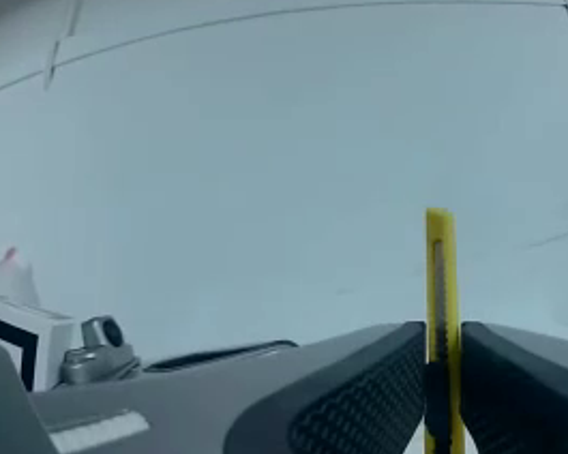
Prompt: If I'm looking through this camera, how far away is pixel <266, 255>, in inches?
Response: 43.4 inches

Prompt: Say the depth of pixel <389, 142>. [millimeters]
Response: 1026 millimeters

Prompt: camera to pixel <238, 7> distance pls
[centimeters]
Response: 120.1 centimeters

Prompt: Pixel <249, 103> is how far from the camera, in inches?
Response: 45.3 inches

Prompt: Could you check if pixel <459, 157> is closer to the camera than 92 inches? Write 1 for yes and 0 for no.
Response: 1

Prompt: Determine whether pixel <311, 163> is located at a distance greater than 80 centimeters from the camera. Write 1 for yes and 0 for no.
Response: 1

